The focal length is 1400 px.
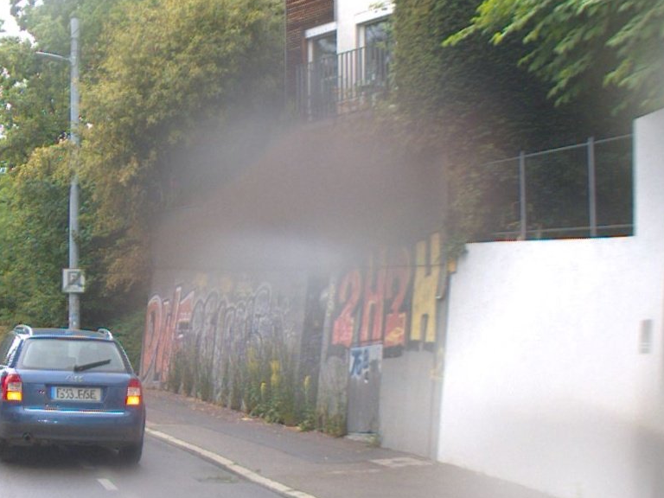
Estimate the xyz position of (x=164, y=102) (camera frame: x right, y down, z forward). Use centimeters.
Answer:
(-360, -302, 3006)

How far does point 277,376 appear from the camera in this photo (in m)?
21.0

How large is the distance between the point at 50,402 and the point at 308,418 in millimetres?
6908

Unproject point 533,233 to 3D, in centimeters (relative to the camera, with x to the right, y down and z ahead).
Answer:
(214, -15, 1535)

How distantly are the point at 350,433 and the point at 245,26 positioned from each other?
14.1 m

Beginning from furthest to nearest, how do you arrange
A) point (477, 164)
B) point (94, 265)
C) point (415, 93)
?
1. point (94, 265)
2. point (415, 93)
3. point (477, 164)

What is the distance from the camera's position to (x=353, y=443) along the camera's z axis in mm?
17449

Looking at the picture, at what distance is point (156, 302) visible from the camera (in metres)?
30.4

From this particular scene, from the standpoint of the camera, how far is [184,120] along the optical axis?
30.4 metres

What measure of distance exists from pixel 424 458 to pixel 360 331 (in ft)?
10.5

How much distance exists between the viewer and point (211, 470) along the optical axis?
15.1m

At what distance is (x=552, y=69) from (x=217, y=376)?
10.8 metres

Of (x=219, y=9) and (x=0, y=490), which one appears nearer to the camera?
(x=0, y=490)

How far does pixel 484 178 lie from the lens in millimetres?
15345

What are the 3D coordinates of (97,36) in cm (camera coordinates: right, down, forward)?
(-636, -551, 3773)

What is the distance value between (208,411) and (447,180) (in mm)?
9357

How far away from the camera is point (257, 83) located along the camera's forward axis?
30.3 metres

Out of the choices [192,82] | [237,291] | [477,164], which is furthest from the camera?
[192,82]

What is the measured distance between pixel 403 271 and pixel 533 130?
222 cm

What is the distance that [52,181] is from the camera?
3633 centimetres

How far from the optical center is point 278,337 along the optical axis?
20.8 meters

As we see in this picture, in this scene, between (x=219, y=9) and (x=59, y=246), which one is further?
(x=59, y=246)

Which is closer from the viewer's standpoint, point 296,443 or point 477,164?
point 477,164
